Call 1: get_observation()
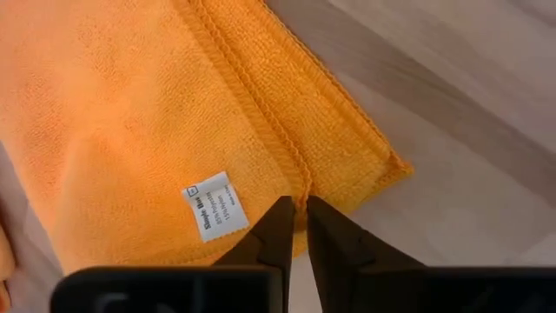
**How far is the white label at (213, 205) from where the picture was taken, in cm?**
about 13.4 cm

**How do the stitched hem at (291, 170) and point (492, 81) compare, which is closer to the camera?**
point (492, 81)

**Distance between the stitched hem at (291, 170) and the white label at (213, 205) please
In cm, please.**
about 4.3 cm

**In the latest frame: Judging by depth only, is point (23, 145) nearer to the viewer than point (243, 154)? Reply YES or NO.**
NO

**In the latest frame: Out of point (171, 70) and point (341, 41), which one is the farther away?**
point (171, 70)

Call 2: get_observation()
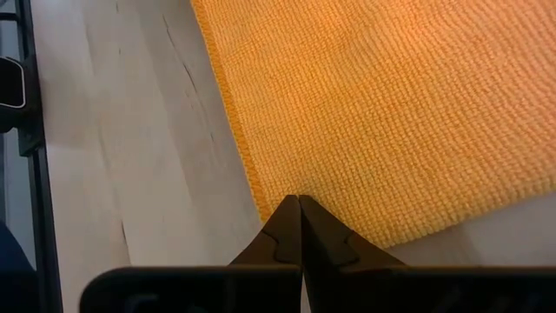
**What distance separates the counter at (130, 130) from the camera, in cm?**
about 15.0 cm

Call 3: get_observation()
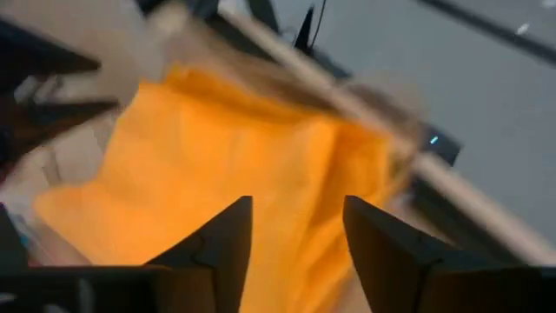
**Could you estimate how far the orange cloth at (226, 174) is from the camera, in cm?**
about 20.8 cm

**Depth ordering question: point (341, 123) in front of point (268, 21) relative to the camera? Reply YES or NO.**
YES

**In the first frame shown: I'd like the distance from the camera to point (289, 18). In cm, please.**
about 11.0 cm

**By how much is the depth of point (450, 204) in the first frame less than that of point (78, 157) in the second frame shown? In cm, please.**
5.8 cm

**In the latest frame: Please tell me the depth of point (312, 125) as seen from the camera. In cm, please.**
about 19.2 cm

